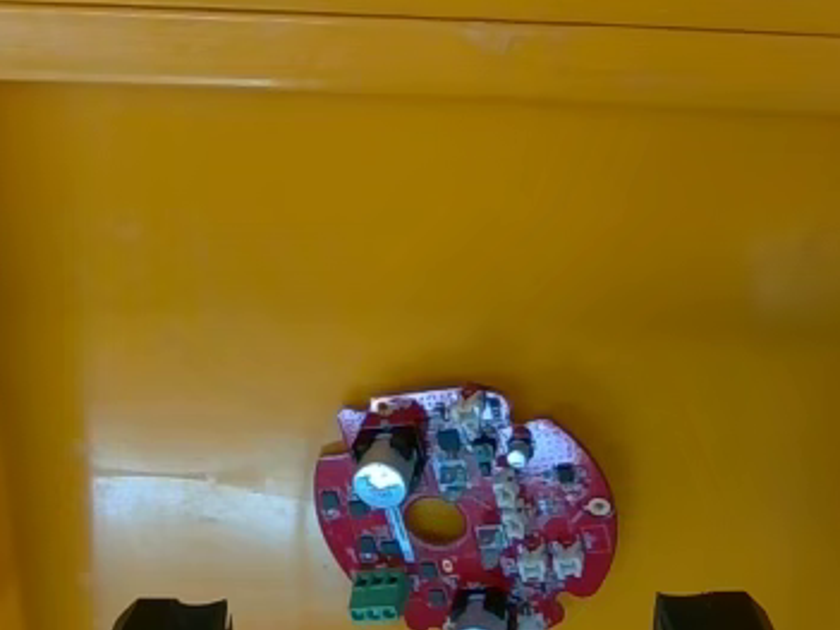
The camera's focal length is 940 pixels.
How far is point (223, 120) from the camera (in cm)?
25.4
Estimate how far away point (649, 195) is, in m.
0.26
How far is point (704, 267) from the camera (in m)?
0.27
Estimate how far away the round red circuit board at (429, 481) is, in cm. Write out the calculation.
Actual size ~ 8.8 cm
Endpoints: (345, 411), (564, 593)
Size in pixels = sqrt((564 - 345)**2 + (593 - 411)**2) = 285 px
Depth = focal length * actual size / size in pixels = 940 * 8.8 / 285 = 29.0 cm
